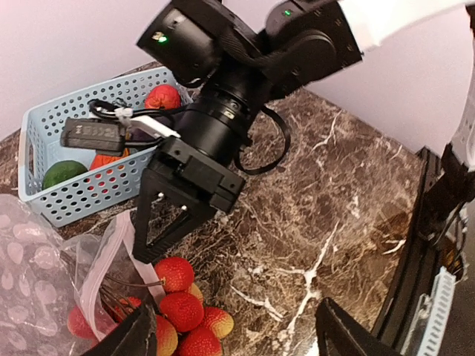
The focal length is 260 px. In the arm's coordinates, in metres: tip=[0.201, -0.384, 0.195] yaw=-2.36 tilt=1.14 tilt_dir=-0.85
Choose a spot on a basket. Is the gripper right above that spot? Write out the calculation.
Basket: pixel (94, 190)
Spot straight below the gripper: (218, 340)
Gap right in the image ~ -0.156 m
Gap up in the image ~ 0.154 m
Image right, in the arm's axes = (cos(yaw), sin(yaw)) = (cos(-2.36), sin(-2.36)) = (-0.710, -0.704)
Image up, in the arm's axes = (-sin(yaw), cos(yaw)) = (0.704, -0.710)
Move = gap right * image right + gap up * image up = -0.156 * (-0.710, -0.704) + 0.154 * (0.704, -0.710) = (0.219, 0.000) m
Target = tip + move = (0.201, -0.384) + (0.219, 0.000) = (0.420, -0.384) m
Distance to move = sqrt(0.219**2 + 0.000**2) = 0.219 m
Lined up (within 0.02 m)? 0.219 >= 0.02, so no
